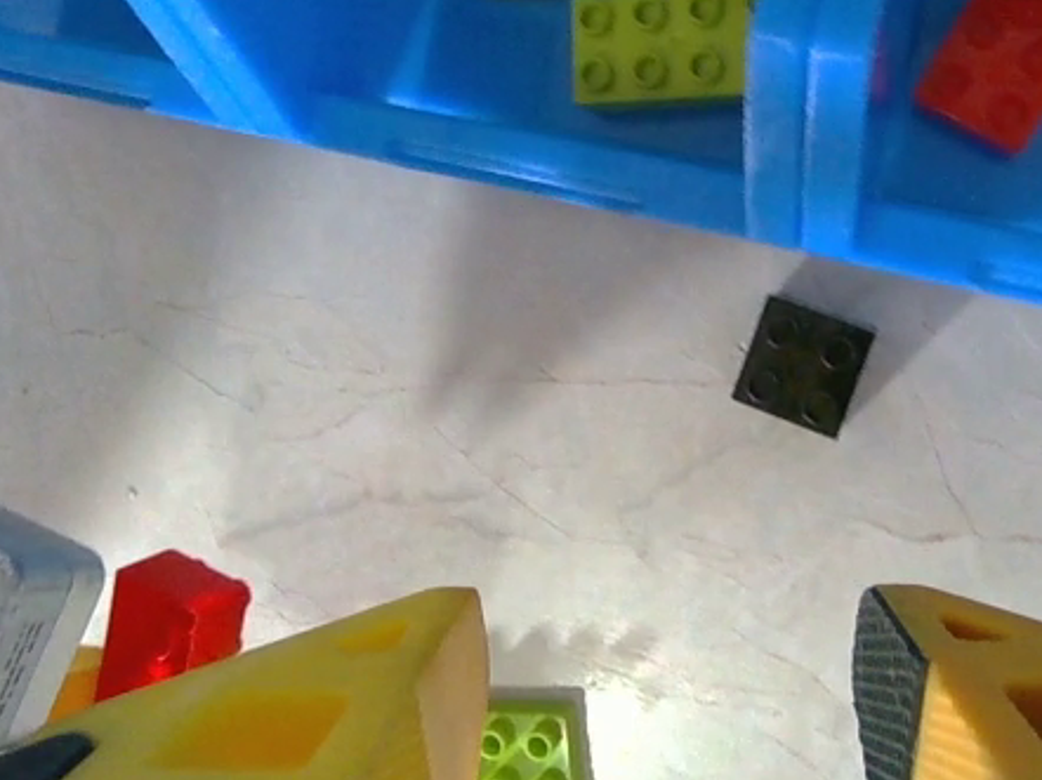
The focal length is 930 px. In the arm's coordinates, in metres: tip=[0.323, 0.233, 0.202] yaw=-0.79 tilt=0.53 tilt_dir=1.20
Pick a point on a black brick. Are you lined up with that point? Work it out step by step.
Black brick: pixel (807, 364)
Where the gripper would land: (812, 430)
Gap right in the picture ≈ -0.001 m
Gap up in the picture ≈ 0.018 m
Picture right, in the arm's axes = (cos(yaw), sin(yaw)) = (cos(-0.79), sin(-0.79)) = (0.704, -0.710)
Picture up, in the arm's axes = (-sin(yaw), cos(yaw)) = (0.710, 0.704)
Move = gap right × picture right + gap up × picture up = -0.001 × (0.704, -0.710) + 0.018 × (0.710, 0.704) = (0.012, 0.013) m
Target = tip + move = (0.323, 0.233) + (0.012, 0.013) = (0.335, 0.246) m
Length of the move = √(0.012² + 0.013²) = 0.018 m
Lined up (within 0.02 m)? 0.018 < 0.02, so yes
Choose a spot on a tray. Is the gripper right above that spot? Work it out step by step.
Tray: pixel (812, 74)
Where the gripper would land: (812, 430)
Gap right in the picture ≈ 0.008 m
Gap up in the picture ≈ 0.076 m
Picture right, in the arm's axes = (cos(yaw), sin(yaw)) = (cos(-0.79), sin(-0.79)) = (0.704, -0.710)
Picture up, in the arm's axes = (-sin(yaw), cos(yaw)) = (0.710, 0.704)
Move = gap right × picture right + gap up × picture up = 0.008 × (0.704, -0.710) + 0.076 × (0.710, 0.704) = (0.060, 0.048) m
Target = tip + move = (0.323, 0.233) + (0.060, 0.048) = (0.383, 0.281) m
Length of the move = √(0.060² + 0.048²) = 0.077 m
Lined up (within 0.02 m)? 0.077 ≥ 0.02, so no
